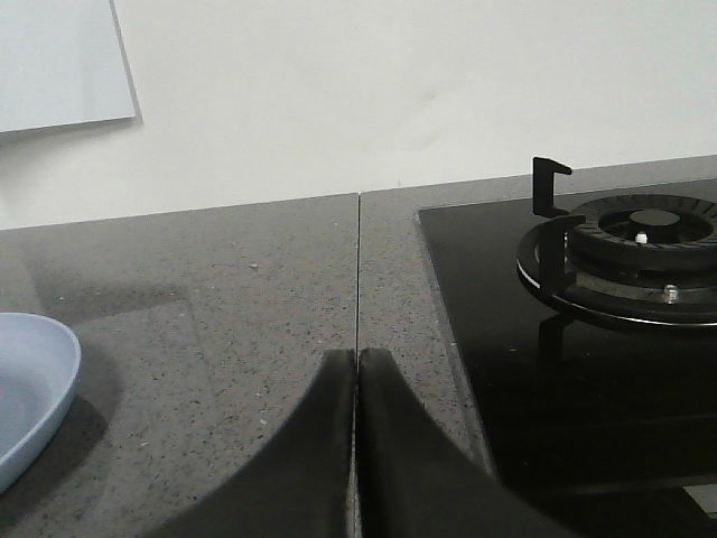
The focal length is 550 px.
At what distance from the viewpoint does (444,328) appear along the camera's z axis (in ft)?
1.107

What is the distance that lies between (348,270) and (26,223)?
0.452 m

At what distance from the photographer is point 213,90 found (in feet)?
1.981

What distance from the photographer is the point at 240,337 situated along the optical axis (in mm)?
353

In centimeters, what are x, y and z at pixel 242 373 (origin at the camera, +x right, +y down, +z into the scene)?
(-6.7, 7.1, 31.5)

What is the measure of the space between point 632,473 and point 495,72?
464mm

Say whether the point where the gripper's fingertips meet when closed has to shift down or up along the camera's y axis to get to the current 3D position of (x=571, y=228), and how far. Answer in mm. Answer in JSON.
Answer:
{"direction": "up", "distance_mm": 44}

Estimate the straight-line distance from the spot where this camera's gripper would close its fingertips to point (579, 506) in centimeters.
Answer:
13.2

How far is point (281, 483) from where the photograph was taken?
0.225 ft

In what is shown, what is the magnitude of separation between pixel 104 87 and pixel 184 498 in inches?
19.59

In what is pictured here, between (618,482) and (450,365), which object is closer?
(618,482)

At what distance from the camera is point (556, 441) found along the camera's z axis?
235mm

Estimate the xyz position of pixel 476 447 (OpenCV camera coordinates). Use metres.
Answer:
(0.051, 0.086, 0.241)

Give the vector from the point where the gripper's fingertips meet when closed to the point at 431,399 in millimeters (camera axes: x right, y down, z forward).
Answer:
(36, 45, 156)

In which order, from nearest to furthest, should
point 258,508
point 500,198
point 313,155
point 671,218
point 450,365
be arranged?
point 258,508 < point 450,365 < point 671,218 < point 500,198 < point 313,155

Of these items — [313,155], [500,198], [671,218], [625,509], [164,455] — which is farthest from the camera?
[313,155]

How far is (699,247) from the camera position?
0.318 m

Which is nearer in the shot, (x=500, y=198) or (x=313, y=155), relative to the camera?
(x=500, y=198)

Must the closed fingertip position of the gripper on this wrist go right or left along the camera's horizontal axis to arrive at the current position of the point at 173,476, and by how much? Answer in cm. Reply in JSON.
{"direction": "left", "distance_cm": 8.2}

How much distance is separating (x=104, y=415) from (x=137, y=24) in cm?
44.2

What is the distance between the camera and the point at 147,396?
30.5 centimetres

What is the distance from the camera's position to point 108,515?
22.9 centimetres

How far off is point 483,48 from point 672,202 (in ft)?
0.894

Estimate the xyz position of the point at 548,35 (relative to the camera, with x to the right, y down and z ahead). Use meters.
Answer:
(0.194, -0.220, 0.574)

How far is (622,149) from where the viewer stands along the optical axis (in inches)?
24.32

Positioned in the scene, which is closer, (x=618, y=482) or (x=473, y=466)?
(x=473, y=466)

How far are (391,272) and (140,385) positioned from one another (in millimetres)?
192
